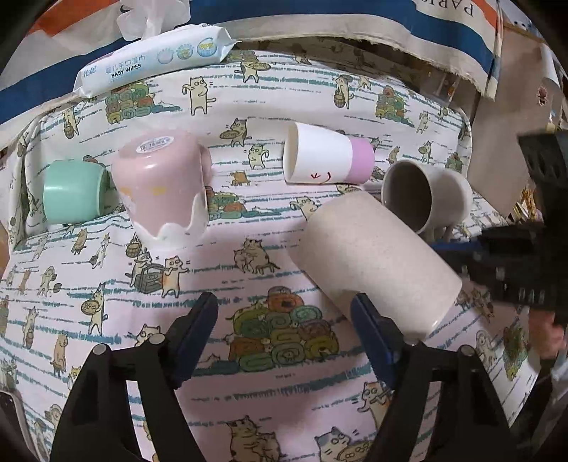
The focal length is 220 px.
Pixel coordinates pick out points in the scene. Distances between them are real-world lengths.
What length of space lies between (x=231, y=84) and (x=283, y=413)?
0.320 m

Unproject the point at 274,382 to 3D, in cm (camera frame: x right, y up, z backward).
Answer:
(-0.5, -9.2, -11.8)

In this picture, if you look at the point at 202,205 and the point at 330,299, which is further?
the point at 202,205

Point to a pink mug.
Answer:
[163, 185]

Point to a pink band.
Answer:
(362,160)

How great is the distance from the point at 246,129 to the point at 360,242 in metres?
0.227

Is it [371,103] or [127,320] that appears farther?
[371,103]

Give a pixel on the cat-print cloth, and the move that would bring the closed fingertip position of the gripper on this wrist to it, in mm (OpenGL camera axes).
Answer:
[249, 89], offset (-41, 218, -92)

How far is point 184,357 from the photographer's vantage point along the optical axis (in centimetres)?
6.9

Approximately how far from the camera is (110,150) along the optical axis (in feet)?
0.713

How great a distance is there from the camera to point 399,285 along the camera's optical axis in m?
0.106

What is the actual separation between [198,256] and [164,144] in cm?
10.2

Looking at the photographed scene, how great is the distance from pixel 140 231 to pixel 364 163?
26.0 cm

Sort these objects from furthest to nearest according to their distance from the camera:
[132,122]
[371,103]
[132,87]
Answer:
[371,103] > [132,122] > [132,87]

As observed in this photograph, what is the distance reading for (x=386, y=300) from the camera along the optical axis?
0.111 metres

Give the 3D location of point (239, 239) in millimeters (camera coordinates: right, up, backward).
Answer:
(-41, -2, -204)

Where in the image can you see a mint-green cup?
[75,192]

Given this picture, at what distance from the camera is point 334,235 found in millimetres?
139

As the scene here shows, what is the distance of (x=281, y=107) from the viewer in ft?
0.817

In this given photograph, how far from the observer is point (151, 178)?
0.136 meters

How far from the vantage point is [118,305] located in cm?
13.9

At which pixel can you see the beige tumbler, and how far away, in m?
[376,263], 0.118 m
